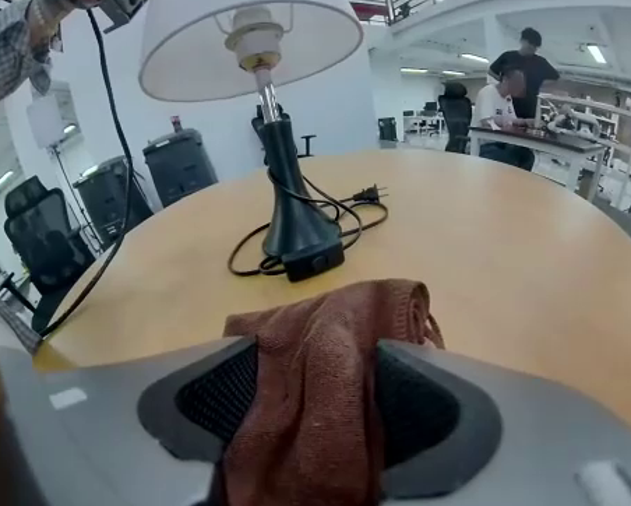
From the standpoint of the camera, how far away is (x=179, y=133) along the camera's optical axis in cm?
148.5

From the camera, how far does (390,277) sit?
0.179 meters

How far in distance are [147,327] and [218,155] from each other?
242.0 cm

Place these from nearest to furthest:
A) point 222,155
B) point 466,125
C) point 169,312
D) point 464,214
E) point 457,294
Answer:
point 457,294 < point 169,312 < point 464,214 < point 466,125 < point 222,155

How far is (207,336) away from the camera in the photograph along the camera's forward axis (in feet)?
0.515

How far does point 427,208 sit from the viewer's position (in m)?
0.270

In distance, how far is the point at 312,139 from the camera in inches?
94.27

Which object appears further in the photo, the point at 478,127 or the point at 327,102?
the point at 327,102

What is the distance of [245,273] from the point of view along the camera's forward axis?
0.705 ft

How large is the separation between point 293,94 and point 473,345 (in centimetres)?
274.4

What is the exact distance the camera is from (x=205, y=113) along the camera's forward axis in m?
1.830

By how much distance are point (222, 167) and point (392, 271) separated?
97.84 inches

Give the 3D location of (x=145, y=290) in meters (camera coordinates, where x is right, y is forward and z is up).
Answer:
(-0.209, 0.220, -0.048)

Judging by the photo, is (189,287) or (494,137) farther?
(494,137)

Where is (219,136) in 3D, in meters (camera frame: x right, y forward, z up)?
(-1.060, 1.999, 1.267)

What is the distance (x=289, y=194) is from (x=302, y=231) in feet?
0.127

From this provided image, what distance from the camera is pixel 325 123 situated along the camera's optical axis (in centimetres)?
236.0

